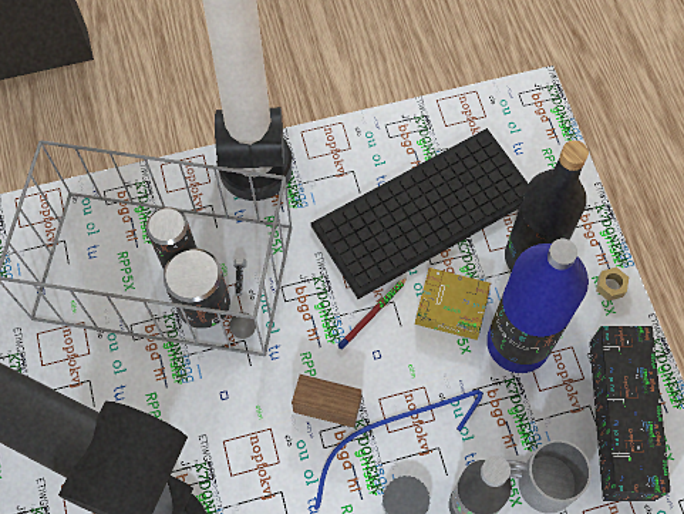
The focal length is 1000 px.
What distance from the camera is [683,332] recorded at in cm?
229.6

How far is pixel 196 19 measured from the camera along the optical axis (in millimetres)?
2645

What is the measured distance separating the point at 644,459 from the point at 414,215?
17.77 inches

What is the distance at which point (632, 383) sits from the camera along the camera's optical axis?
1262 mm

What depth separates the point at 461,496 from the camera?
1.147m

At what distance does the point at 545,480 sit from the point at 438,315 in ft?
0.833

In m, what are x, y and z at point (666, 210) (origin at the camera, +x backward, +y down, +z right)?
(-2.419, -0.114, 0.789)

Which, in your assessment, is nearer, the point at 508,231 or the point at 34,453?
the point at 34,453

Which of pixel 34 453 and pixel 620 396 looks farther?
pixel 620 396

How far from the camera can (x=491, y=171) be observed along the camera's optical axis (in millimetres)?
1445

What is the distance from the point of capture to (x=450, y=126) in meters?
1.491

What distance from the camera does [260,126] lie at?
4.339 ft

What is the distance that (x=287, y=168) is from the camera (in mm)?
1428

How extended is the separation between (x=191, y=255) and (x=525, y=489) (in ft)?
1.688

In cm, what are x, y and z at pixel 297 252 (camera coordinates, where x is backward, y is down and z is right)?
(-141.3, -0.6, -6.2)

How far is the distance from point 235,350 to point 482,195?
0.411 metres

